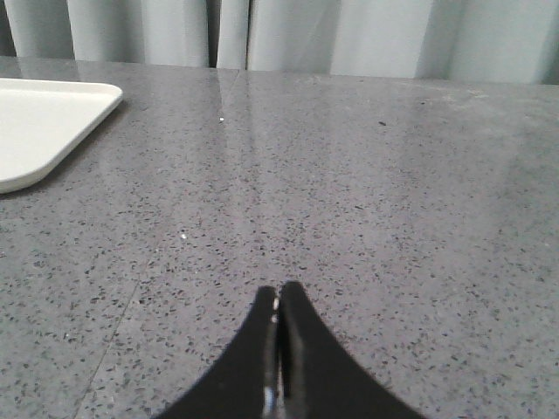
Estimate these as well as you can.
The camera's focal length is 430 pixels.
Q1. Tell me which of pixel 511,344 and pixel 264,384 sits nearer to the lens.
[A] pixel 264,384
[B] pixel 511,344
A1. [A] pixel 264,384

Q2. How far away does pixel 26,171 sit from the point where this was shot?
[A] 28.2 centimeters
[B] 17.3 centimeters
A2. [A] 28.2 centimeters

Q3. Depth to pixel 100,157, please.
[A] 33.6 centimeters
[B] 56.3 centimeters
A3. [A] 33.6 centimeters

Q4. I need to know which of pixel 410,350 and pixel 433,140 is farther from the camera.
[A] pixel 410,350
[B] pixel 433,140
A4. [B] pixel 433,140

